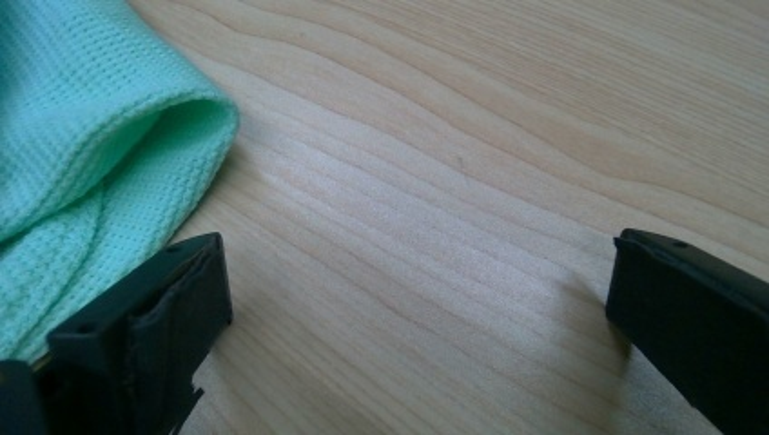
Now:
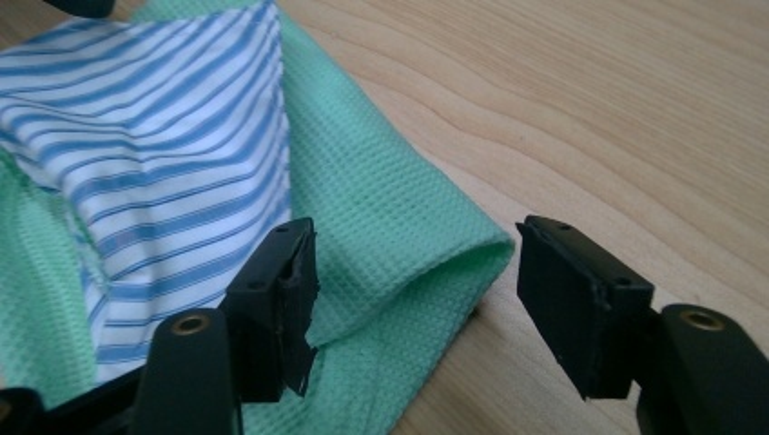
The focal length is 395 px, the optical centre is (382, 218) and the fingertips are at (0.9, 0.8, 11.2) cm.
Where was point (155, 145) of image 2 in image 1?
out of view
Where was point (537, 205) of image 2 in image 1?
[307, 91]
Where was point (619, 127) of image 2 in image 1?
[404, 18]
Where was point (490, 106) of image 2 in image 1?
[275, 9]
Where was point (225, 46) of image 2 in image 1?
out of view
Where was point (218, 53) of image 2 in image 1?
out of view
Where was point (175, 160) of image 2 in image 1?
out of view
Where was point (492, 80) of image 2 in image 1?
out of view
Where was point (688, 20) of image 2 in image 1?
out of view
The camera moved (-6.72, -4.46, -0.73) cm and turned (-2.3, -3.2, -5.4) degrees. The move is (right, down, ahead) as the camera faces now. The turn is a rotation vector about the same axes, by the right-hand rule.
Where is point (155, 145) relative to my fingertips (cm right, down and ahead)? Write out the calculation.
Match in image 1: out of view, so can't triangulate
Depth by eye ~ 12.3 cm
Right of the camera = (x - centre x) * depth / focal length = (155 - 382) * 12.3 / 395 = -7.1 cm
Down from the camera = (y - centre y) * depth / focal length = (145 - 218) * 12.3 / 395 = -2.3 cm
Offset = (right, down, depth) - fingertips = (-7.1, -2.3, 12.3) - (0.9, 0.8, 11.2) = (-8.0, -3.1, 1.1) cm
Between the fingers? no
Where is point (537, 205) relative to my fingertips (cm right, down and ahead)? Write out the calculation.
Match in image 1: (307, 91)
Lens distortion: small
Without the rotation = (307, 91) rotated by (2.3, 3.2, 5.4) degrees = (342, 69)
Disparity in x = 342 - 537 = -195 px
Pixels from centre = 342 - 382 = -40 px
Depth = (focal length * move right - pixels from centre * move ahead) / disparity = (395 * (-6.72) - (-40) * (-0.73)) / (-195) = (-2654.4 - 29.2) / (-195) = -2683.6 / (-195) = 13.8 cm
Right of the camera = (x - centre x) * depth / focal length = (537 - 382) * 13.8 / 395 = 5.4 cm
Down from the camera = (y - centre y) * depth / focal length = (205 - 218) * 13.8 / 395 = -0.5 cm
Offset = (right, down, depth) - fingertips = (5.4, -0.5, 13.8) - (0.9, 0.8, 11.2) = (4.5, -1.3, 2.6) cm
Between the fingers? no
